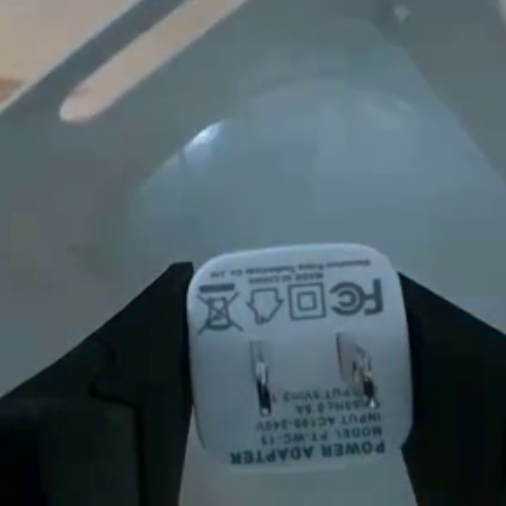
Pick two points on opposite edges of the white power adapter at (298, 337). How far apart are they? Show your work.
Real size ≈ 3.1 cm
Edges: (292, 247), (307, 470)
Size in the image = √((307 − 292)² + (470 − 247)²) = 224 px
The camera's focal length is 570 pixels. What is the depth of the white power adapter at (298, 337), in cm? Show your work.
Distance = focal length × real size ÷ size in the image = 570 × 3.1 ÷ 224 = 7.9 cm
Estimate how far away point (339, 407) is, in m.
0.08
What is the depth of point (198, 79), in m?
0.18
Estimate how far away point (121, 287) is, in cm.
19.1
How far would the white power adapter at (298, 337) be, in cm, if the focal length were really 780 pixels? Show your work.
Distance = focal length × real size ÷ size in the image = 780 × 3.1 ÷ 224 = 10.8 cm
